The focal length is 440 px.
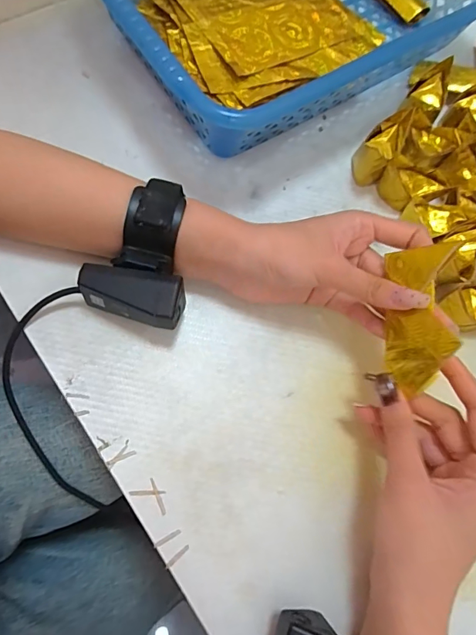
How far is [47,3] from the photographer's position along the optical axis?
1.233ft

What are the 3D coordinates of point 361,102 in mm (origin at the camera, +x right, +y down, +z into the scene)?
(110, -197, 407)

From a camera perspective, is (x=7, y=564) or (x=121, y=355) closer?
(x=121, y=355)

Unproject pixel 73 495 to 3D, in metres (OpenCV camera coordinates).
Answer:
(-0.143, 0.152, 0.376)

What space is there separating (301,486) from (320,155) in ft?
0.880

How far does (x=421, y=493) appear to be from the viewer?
25.1cm

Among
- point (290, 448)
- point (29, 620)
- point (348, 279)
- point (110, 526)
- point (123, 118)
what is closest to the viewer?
point (348, 279)

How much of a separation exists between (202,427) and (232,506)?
0.054m

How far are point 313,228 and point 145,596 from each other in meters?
0.420

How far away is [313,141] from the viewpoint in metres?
0.390

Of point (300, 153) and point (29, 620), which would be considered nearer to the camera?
point (300, 153)

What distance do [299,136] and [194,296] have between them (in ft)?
0.580

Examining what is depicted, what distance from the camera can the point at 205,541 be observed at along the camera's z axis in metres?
0.286

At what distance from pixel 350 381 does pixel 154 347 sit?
145 mm

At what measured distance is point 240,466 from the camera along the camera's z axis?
30.4 cm

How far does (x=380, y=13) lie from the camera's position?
1.430ft

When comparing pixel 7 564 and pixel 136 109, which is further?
pixel 7 564

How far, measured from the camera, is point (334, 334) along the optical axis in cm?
34.1

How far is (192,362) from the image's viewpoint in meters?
0.317

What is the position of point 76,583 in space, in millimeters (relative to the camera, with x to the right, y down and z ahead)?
(-169, 273, 453)

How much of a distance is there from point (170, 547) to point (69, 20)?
1.425 ft

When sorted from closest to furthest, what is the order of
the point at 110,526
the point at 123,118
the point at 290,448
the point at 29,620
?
the point at 290,448 → the point at 123,118 → the point at 29,620 → the point at 110,526

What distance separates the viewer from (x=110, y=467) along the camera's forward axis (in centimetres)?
28.8
